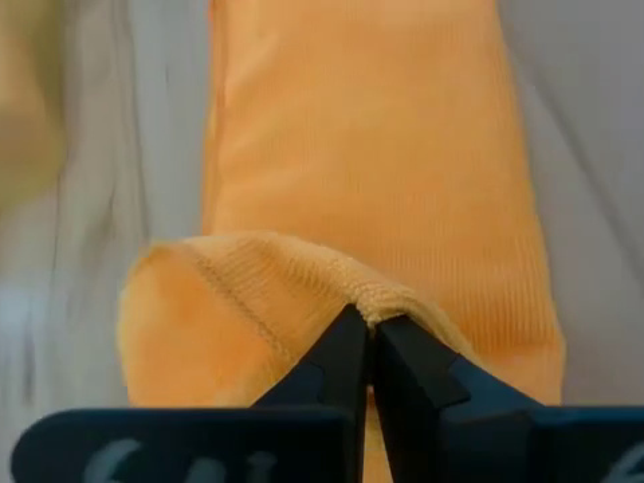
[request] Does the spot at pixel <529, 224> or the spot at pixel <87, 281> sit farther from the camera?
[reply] the spot at pixel <87, 281>
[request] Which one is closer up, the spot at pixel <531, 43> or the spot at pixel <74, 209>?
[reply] the spot at pixel <531, 43>
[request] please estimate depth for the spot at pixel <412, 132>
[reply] 7.1 inches
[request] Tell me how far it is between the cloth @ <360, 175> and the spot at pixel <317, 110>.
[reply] 1.6 inches
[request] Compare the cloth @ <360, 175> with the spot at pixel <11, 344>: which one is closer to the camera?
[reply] the cloth @ <360, 175>
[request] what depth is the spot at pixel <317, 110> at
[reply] 7.9 inches
